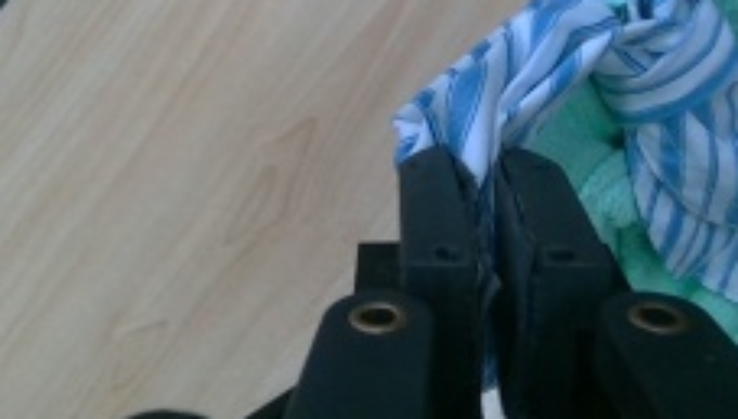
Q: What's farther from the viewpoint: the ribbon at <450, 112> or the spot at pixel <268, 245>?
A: The spot at pixel <268, 245>.
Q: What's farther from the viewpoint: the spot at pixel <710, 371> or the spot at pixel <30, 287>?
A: The spot at pixel <30, 287>.
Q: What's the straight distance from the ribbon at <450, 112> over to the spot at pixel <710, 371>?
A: 5.0 cm.
